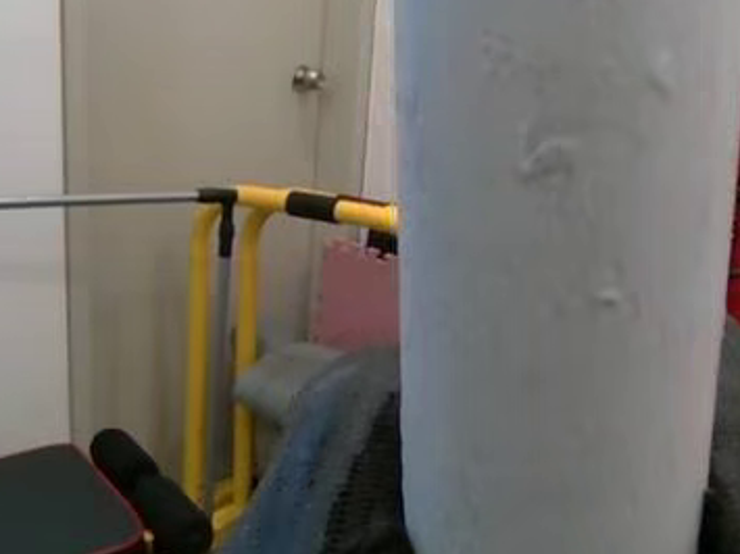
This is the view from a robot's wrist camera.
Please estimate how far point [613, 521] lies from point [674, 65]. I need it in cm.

Looks like 3.3 cm.

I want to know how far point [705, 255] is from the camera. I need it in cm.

It's roughly 6.2 cm from the lens.

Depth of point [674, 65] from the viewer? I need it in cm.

About 5.9 cm.

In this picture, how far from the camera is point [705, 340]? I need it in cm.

It's 6.2 cm away.

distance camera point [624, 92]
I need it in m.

Close to 0.059 m.

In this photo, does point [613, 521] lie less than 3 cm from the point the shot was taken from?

No

